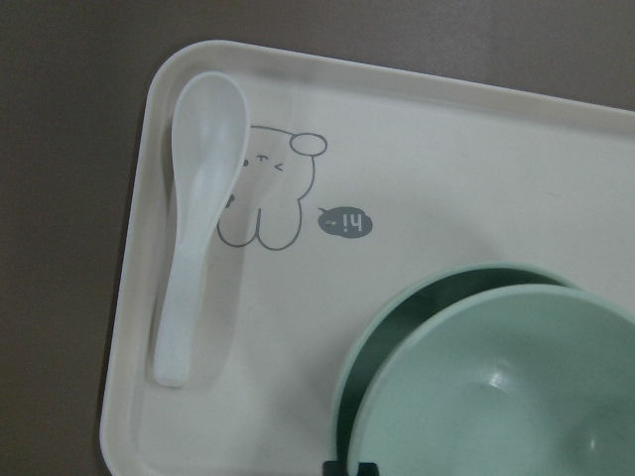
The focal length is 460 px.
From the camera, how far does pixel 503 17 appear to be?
0.845ft

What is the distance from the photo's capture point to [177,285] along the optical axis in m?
0.207

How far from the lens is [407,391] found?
0.195 meters

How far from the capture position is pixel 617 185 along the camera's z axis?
260 mm

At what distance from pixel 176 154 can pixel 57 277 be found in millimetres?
82

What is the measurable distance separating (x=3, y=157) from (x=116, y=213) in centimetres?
5.9

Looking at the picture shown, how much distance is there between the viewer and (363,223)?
0.239m

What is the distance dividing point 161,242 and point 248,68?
0.320 ft

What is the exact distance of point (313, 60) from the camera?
0.234 m

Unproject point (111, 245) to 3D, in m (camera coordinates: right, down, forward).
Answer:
(-0.100, 0.002, 0.223)

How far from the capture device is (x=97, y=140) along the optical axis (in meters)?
0.225

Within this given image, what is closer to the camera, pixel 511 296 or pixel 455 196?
pixel 511 296

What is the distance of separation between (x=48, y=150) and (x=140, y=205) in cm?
5.3

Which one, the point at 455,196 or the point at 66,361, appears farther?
the point at 455,196

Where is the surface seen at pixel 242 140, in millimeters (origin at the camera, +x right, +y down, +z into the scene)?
(-36, -48, 219)

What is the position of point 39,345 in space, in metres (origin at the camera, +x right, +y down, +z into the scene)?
(-0.131, 0.049, 0.216)

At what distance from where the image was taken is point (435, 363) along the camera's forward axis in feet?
0.645

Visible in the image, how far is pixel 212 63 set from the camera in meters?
0.230

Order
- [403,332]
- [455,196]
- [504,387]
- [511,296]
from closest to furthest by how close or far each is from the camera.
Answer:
1. [511,296]
2. [504,387]
3. [403,332]
4. [455,196]

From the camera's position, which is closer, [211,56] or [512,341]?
[512,341]

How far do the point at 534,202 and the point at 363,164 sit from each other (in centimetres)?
9.7

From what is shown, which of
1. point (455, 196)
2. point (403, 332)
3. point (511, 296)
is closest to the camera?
point (511, 296)

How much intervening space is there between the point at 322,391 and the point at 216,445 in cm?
5.7
